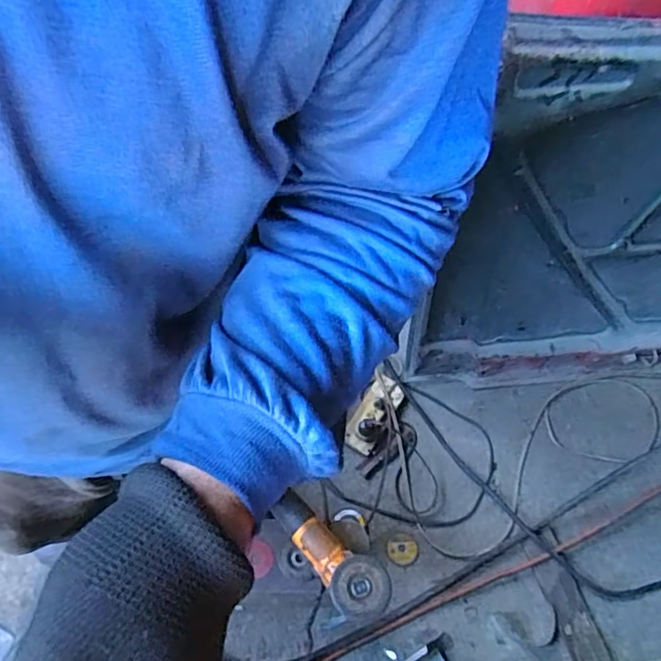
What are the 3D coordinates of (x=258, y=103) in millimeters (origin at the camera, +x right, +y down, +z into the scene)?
(-31, -97, 242)

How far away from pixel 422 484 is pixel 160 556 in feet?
3.98

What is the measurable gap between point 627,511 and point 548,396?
32.3 centimetres

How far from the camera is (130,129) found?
0.21m

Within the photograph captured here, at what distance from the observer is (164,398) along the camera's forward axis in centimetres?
37.2

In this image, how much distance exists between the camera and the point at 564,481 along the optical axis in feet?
4.53

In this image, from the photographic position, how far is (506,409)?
145.9 centimetres

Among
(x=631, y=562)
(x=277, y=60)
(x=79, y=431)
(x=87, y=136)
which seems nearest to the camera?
(x=87, y=136)

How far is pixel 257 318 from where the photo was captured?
0.947 ft

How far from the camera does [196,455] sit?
23.6 centimetres

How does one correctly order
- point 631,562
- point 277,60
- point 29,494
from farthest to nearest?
1. point 631,562
2. point 29,494
3. point 277,60

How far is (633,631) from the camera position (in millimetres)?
1218

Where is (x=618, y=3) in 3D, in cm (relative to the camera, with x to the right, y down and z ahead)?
(41.4, -47.0, 81.6)

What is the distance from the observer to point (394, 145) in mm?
283

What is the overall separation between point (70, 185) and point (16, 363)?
0.12m

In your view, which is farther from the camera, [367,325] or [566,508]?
[566,508]

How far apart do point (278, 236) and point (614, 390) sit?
1426 millimetres

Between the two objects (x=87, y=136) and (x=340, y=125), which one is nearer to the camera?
(x=87, y=136)

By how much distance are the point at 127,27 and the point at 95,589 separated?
0.616 feet

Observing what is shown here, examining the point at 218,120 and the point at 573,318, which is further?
the point at 573,318

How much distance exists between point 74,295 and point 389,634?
1159 millimetres

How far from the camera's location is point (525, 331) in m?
1.37

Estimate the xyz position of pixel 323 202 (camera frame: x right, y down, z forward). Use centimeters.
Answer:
(-0.4, -7.4, 32.7)
